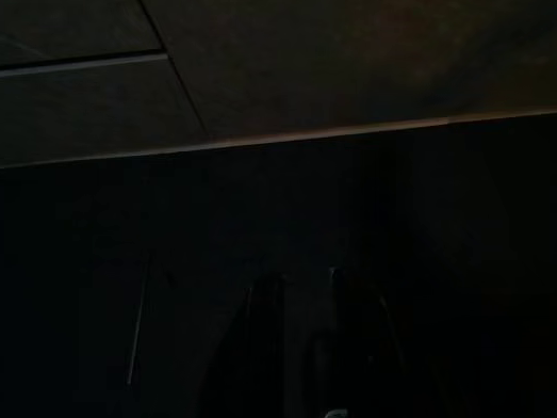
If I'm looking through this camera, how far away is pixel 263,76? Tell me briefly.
Roughly 44.6 cm from the viewpoint.
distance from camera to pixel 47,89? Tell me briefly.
Looks like 42.1 cm.
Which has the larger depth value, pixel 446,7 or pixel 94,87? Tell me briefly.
Pixel 94,87 is deeper.
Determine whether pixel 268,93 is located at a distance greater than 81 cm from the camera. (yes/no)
no
